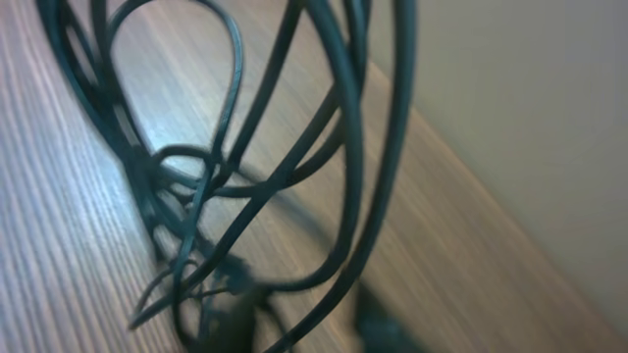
How far back from the lens is the point at (117, 288) in centimetres? Answer: 27.2 centimetres
Please compare the point at (547, 17) and the point at (153, 338) and say which is nearer to the camera. Answer: the point at (153, 338)
Which of the point at (574, 75) or the point at (88, 258) is the shorter distance from the camera? Answer: the point at (88, 258)
camera to the point at (226, 89) distance pls
(in centimetres) Answer: 45.0 centimetres
please estimate depth for the point at (449, 293)
(in centimetres) Answer: 39.5 centimetres
